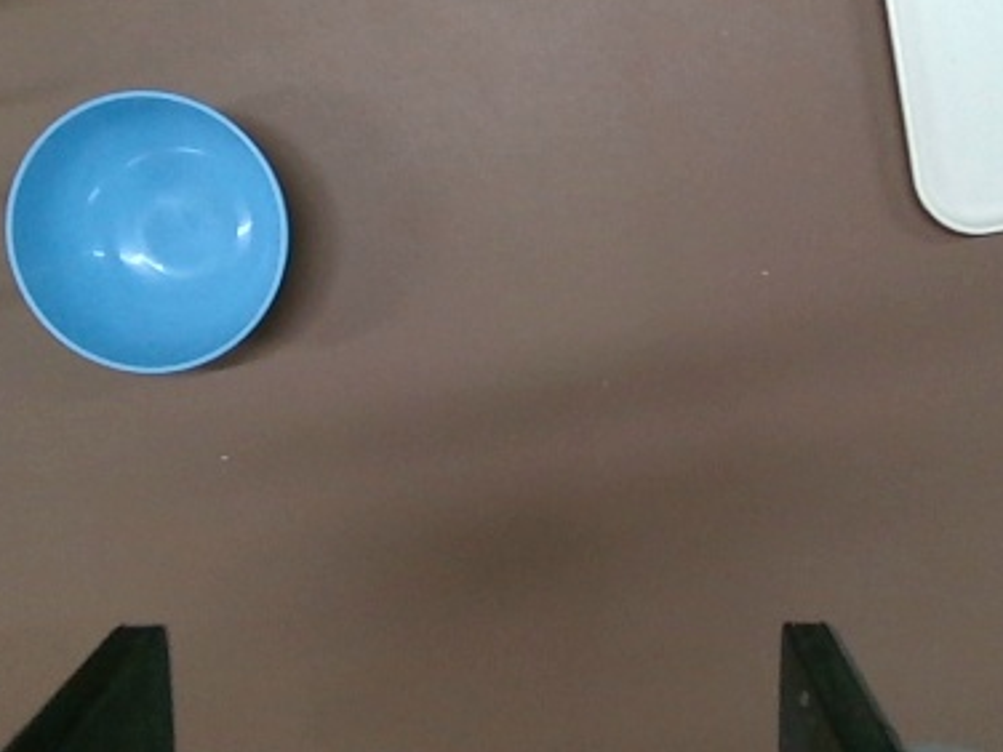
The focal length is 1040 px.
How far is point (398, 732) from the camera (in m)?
0.555
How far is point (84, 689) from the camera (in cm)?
12.8
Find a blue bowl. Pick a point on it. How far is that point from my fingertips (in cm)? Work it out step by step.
Where the fingertips would meet: pixel (479, 645), depth ≈ 16.4 cm
Blue bowl: pixel (148, 214), depth ≈ 52.3 cm
Ahead = object depth - fingertip depth = 52.3 - 16.4 = 35.9 cm
Right of the fingertips ≈ -19.1 cm
Down from the fingertips ≈ -8.3 cm
Total distance = sqrt(ahead^2 + right^2 + down^2) = sqrt(35.9^2 + (-19.1)^2 + (-8.3)^2) = 41.5 cm
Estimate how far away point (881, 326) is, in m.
0.538
